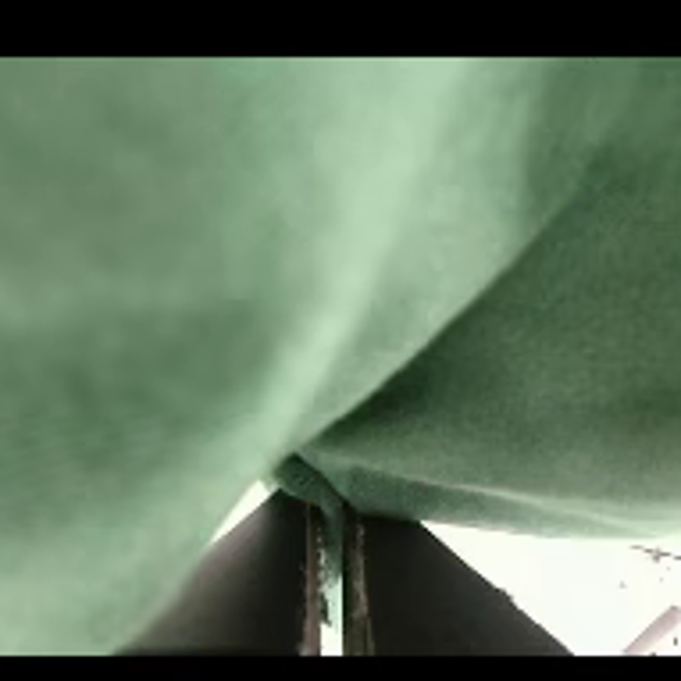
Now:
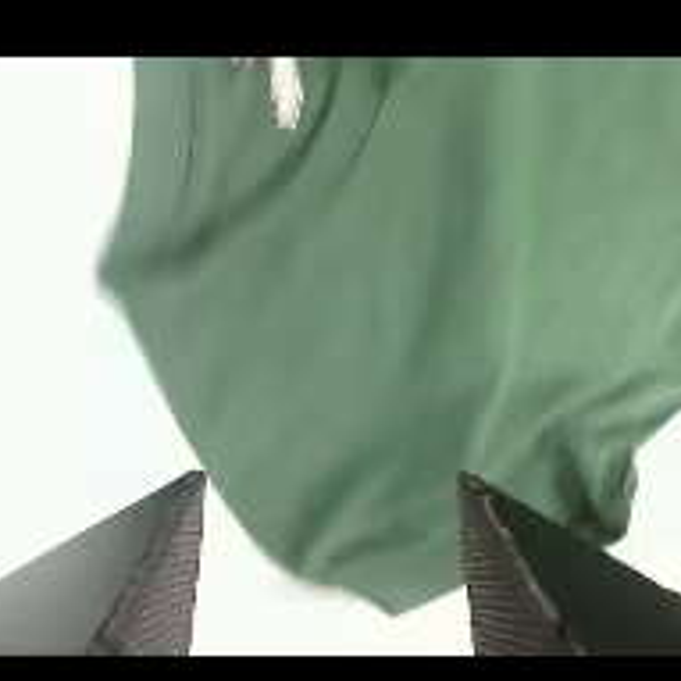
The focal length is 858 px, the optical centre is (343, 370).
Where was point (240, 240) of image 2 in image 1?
out of view
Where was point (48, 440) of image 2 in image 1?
out of view
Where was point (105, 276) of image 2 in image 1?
out of view
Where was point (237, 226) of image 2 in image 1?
out of view
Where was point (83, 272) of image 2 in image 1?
out of view
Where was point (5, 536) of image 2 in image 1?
out of view
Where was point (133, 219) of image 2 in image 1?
out of view
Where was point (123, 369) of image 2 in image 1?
out of view
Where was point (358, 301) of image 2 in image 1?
out of view
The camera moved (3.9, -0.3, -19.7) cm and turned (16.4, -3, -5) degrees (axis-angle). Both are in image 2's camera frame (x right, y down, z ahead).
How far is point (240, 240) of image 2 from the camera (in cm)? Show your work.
Match in image 1: out of view, so can't triangulate
Depth by eye ≈ 29.6 cm
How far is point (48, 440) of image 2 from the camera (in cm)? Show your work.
Match in image 1: out of view, so can't triangulate
Depth by eye ≈ 29.2 cm
